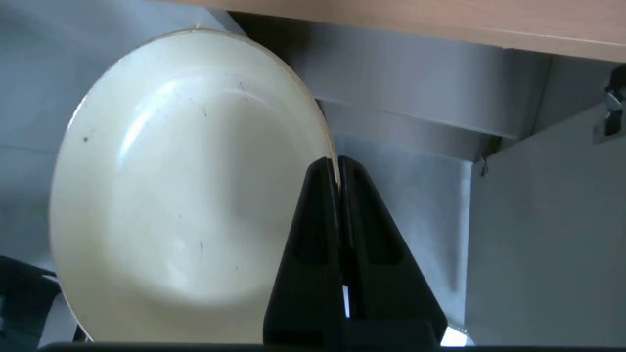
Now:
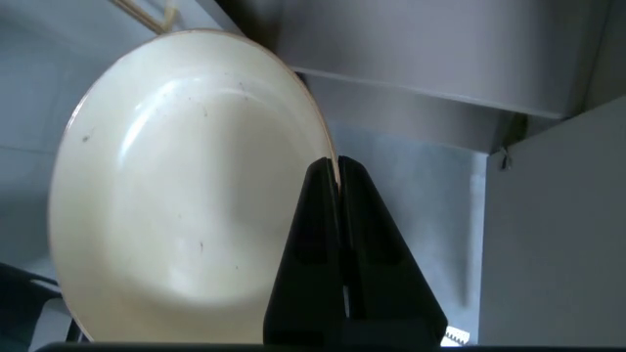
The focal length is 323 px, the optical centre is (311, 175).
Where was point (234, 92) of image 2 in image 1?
moved
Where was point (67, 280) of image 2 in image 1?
moved
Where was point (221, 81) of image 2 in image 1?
moved
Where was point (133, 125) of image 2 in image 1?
moved
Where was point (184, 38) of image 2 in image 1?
moved
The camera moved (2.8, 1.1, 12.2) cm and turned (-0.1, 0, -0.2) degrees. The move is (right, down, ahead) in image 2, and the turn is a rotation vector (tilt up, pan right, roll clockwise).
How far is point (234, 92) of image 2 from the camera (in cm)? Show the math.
In image 1: it moved, so can't triangulate
Depth by eye ≈ 17.2 cm
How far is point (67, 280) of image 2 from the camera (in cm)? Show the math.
In image 1: it moved, so can't triangulate
Depth by eye ≈ 16.1 cm
